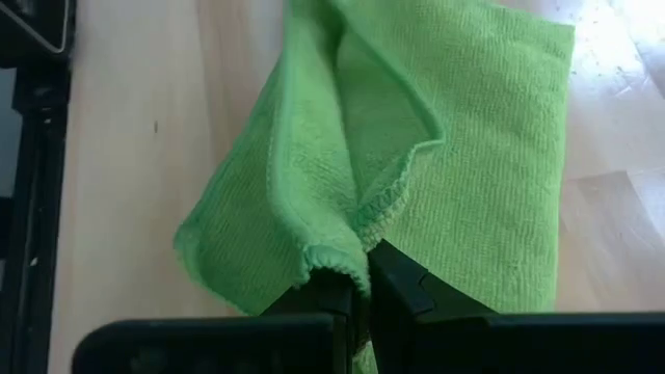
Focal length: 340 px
Looking at this photo, what's the depth of the spot at pixel (374, 234)?
105mm
Find the distance between the spot at pixel (562, 131) and the camera.
161mm
Can you measure the spot at pixel (356, 246) to the spot at pixel (606, 228)?
148mm
For the log: distance between the spot at pixel (374, 234) and the spot at pixel (82, 220)?
134mm
